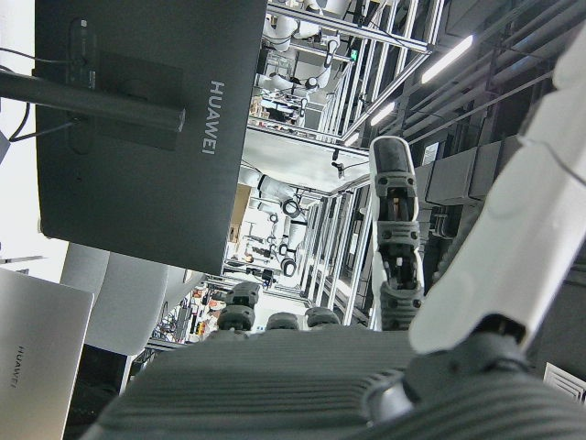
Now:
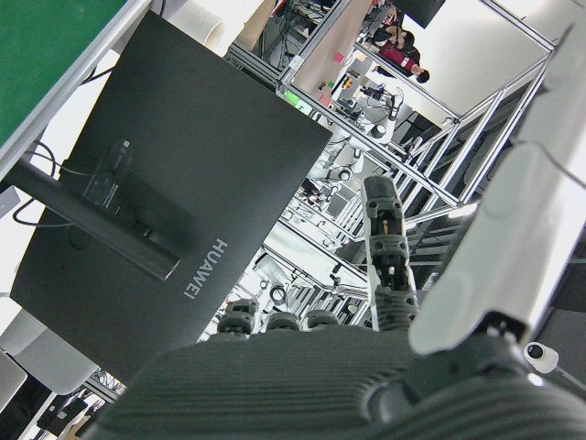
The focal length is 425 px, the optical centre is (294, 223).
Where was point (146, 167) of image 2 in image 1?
[114, 38]
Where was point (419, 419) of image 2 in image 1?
on the gripper
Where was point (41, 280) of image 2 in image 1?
[65, 201]
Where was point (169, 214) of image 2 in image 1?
[156, 76]
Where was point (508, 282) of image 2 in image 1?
on the gripper
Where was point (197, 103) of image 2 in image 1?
out of view
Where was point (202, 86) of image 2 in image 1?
out of view
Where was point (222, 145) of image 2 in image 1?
out of view
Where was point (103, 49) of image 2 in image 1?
out of view
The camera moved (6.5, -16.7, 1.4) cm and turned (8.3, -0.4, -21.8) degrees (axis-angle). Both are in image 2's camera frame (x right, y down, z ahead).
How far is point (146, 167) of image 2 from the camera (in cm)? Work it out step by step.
In image 1: (114, 38)
Lens distortion: small
With the camera's turn undone = (114, 38) rotated by (-8.3, 0.4, 21.8) degrees = (193, 58)
Disparity in y = 58 - 167 = -109 px
Pixels from centre = 58 - 223 = -165 px
Depth = (focal length * move down - pixels from centre * move ahead) / disparity = (425 * (-16.7) - (-165) * 1.4) / (-109) = (-7097.5 - (-231)) / (-109) = -6866.5 / (-109) = 63.0 cm
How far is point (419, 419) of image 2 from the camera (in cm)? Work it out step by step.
In image 1: it moves with the camera, so can't triangulate
Depth by eye ~ 7.1 cm
